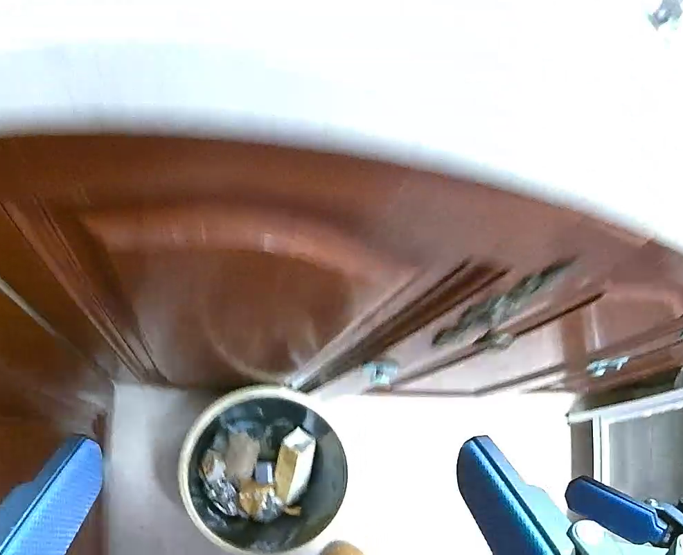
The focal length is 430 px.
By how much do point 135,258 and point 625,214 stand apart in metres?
0.236

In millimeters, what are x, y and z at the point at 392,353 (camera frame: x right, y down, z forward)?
(49, 71, 399)

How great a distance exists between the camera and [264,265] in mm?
215

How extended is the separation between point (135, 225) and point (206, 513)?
54.7 centimetres

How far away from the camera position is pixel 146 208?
156mm

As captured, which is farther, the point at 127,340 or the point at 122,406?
the point at 122,406

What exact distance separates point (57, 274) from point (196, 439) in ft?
1.034

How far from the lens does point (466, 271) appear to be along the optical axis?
0.215m

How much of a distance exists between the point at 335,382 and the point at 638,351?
441 millimetres

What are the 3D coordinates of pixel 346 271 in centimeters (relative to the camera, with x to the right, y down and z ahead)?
(0.2, -0.3, 22.1)

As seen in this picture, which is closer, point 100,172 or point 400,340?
point 100,172

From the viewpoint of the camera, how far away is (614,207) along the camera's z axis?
0.149 meters

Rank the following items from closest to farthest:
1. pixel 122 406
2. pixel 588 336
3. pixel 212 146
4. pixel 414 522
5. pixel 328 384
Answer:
1. pixel 212 146
2. pixel 588 336
3. pixel 328 384
4. pixel 122 406
5. pixel 414 522

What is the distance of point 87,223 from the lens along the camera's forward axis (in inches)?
6.45

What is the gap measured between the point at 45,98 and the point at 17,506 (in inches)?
4.13

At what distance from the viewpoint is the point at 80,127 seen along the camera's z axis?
0.344ft

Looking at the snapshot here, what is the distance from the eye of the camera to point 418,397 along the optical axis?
0.823 metres

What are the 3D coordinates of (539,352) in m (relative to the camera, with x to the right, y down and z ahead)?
(0.247, 0.085, 0.482)

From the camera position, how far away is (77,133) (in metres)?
0.107

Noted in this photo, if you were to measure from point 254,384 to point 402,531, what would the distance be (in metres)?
0.430

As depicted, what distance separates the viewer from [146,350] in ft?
1.386

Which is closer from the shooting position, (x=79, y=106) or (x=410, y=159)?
(x=79, y=106)

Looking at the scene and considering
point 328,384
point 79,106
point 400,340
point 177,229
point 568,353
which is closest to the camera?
point 79,106
